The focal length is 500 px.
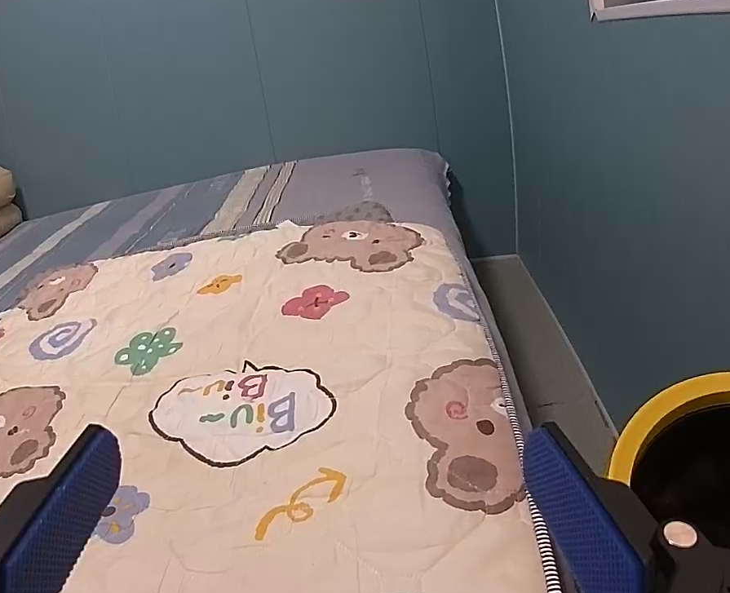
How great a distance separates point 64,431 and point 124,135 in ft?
5.273

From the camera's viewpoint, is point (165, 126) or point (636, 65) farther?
point (165, 126)

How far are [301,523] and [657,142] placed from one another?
30.02 inches

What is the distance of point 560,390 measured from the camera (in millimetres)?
1170

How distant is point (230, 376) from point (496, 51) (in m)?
1.517

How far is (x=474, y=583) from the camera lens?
26.9cm

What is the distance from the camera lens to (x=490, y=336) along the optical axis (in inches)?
21.88

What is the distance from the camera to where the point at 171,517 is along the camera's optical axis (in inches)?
14.14

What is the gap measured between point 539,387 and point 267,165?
1.211m

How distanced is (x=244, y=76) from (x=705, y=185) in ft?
5.022

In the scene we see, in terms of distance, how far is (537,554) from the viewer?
283 mm

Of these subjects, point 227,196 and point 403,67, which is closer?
point 227,196

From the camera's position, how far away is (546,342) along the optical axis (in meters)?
1.356

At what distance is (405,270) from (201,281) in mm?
317

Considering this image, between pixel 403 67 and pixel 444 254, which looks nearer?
pixel 444 254

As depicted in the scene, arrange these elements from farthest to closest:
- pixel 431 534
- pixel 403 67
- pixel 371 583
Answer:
pixel 403 67, pixel 431 534, pixel 371 583

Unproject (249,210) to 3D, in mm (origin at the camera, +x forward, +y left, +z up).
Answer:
(1271, 300, 223)

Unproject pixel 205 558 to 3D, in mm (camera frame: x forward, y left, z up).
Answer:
(318, 113, -193)

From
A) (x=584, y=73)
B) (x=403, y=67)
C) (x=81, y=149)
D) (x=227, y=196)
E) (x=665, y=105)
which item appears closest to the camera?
(x=665, y=105)

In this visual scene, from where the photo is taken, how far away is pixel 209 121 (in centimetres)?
171.2

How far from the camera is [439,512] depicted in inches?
12.88

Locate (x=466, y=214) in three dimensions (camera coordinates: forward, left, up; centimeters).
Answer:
(183.6, -38.0, 30.2)

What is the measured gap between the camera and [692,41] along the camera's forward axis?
1.696 ft
